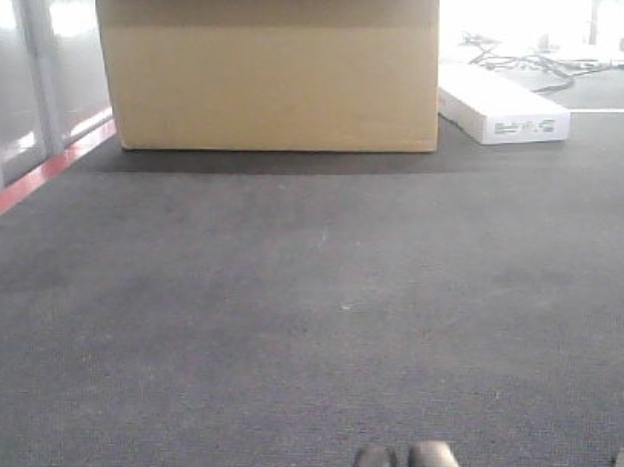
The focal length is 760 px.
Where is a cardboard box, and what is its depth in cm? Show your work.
Position in the image: (225, 59)
Edge pixels: (105, 61), (435, 61)
Span in the image = 435 - 105 = 330 px
True span ≈ 45.1 cm
Distance = focal length * true span / span in the image = 760 * 45.1 / 330 = 103.9 cm
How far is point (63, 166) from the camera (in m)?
1.027
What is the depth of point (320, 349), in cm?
53.9
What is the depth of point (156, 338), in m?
0.553
